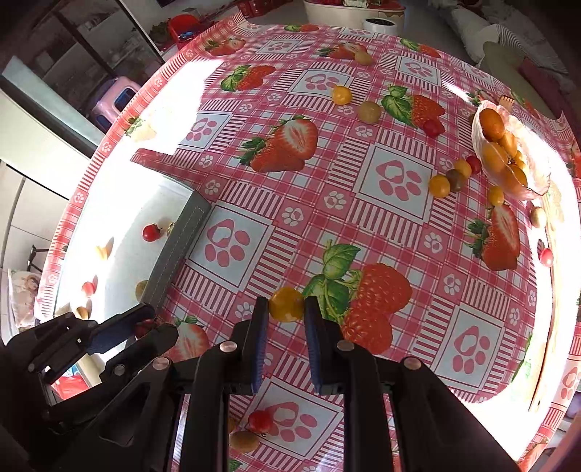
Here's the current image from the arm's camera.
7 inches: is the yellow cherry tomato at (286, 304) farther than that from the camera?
no
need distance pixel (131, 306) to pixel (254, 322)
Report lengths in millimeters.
about 198 millimeters
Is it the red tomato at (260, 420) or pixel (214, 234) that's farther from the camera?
pixel (214, 234)
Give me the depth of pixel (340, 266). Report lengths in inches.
about 6.9 inches
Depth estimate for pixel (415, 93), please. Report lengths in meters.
about 0.205 meters
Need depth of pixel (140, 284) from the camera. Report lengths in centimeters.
about 18.7 centimeters
